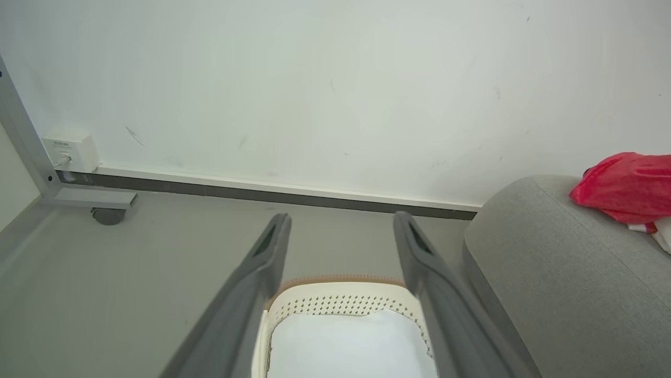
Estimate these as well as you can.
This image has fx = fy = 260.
Q1. For the point at (161, 143) and the point at (566, 248), which is farther from the camera?
A1. point at (161, 143)

Q2. For the point at (125, 217) and the point at (71, 21), which is farther from the camera?
A2. point at (125, 217)

Q3. For the point at (523, 83) and the point at (598, 233), which is farther from the camera?
A3. point at (523, 83)

Q4. Distance of the point at (142, 128) from camera < 30 cm? (Y/N)
A4. N

Q5. Give me the direct distance from the point at (523, 83) to the point at (598, 233). I need it in cm.
A5. 42.8

Q6. Estimate the distance that separates the point at (161, 143) and the point at (566, 248). I need it in cm.
A6. 92.2

